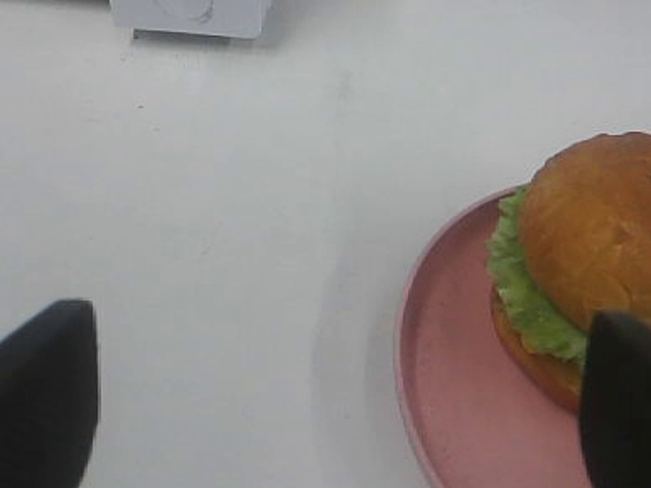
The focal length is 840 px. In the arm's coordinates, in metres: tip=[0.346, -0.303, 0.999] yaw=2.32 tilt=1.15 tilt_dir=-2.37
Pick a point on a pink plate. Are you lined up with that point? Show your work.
Pink plate: pixel (459, 429)
Spot straight below the gripper: below the picture
Gap right in the picture ≈ 0.044 m
Gap up in the picture ≈ 0.103 m
Picture right, in the arm's axes = (cos(yaw), sin(yaw)) = (cos(2.32), sin(2.32)) = (-0.681, 0.732)
Picture up, in the arm's axes = (-sin(yaw), cos(yaw)) = (-0.732, -0.681)
Move = gap right × picture right + gap up × picture up = 0.044 × (-0.681, 0.732) + 0.103 × (-0.732, -0.681) = (-0.105, -0.038) m
Goal = tip + move = (0.346, -0.303) + (-0.105, -0.038) = (0.241, -0.341) m
Length of the move = √((-0.105)² + (-0.038)²) = 0.112 m
Lined up (within 0.02 m)? 0.112 ≥ 0.02, so no
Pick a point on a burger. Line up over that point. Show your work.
Burger: pixel (631, 254)
Spot straight below the gripper: below the picture
Gap right in the picture ≈ 0.102 m
Gap up in the picture ≈ 0.127 m
Picture right, in the arm's axes = (cos(yaw), sin(yaw)) = (cos(2.32), sin(2.32)) = (-0.681, 0.732)
Picture up, in the arm's axes = (-sin(yaw), cos(yaw)) = (-0.732, -0.681)
Move = gap right × picture right + gap up × picture up = 0.102 × (-0.681, 0.732) + 0.127 × (-0.732, -0.681) = (-0.162, -0.012) m
Goal = tip + move = (0.346, -0.303) + (-0.162, -0.012) = (0.184, -0.315) m
Length of the move = √((-0.162)² + (-0.012)²) = 0.162 m
Already lined up (within 0.02 m)? 0.162 ≥ 0.02, so no
